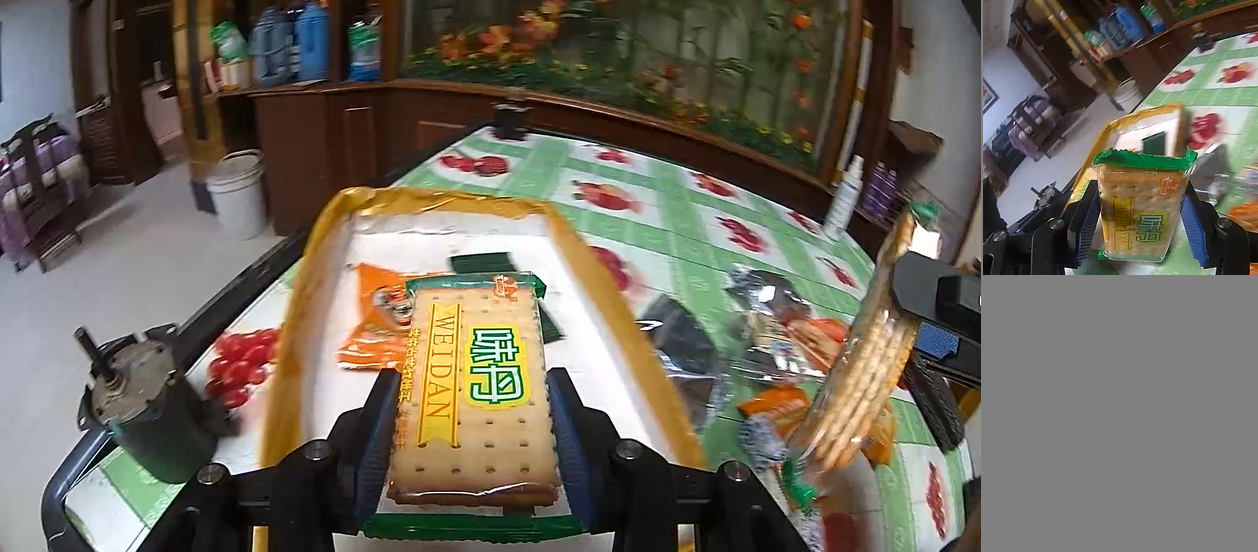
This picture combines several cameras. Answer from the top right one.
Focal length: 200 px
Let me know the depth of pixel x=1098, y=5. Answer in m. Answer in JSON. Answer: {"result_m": 1.93}
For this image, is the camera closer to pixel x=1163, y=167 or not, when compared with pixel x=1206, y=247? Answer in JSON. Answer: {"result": false}
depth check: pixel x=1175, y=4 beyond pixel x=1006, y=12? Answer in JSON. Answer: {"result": false}
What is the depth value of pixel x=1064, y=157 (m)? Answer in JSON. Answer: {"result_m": 2.75}
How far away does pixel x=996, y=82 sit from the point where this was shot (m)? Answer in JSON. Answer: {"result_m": 4.10}
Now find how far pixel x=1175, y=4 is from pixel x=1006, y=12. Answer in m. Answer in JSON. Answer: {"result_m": 3.53}
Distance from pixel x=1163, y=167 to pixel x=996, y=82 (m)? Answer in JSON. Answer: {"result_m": 5.21}
